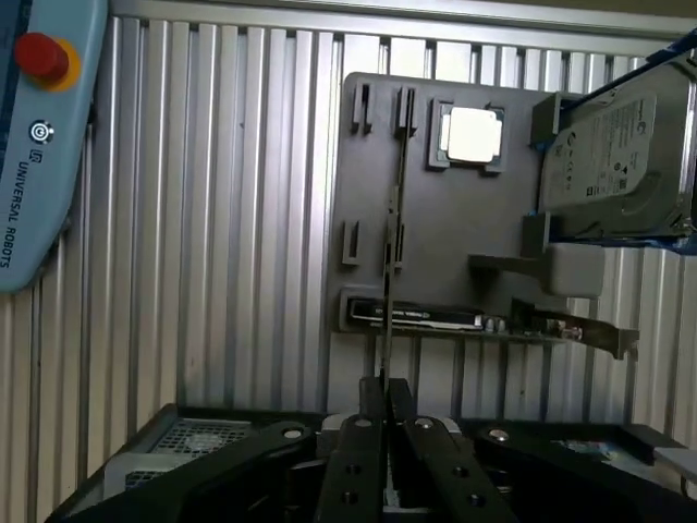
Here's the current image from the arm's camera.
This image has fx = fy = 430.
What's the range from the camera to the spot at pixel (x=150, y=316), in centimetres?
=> It's about 35.6 cm away.
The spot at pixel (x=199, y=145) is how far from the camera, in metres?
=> The camera is 0.356 m from the spot at pixel (x=199, y=145).
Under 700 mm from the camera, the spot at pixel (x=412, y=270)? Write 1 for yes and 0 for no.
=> 1
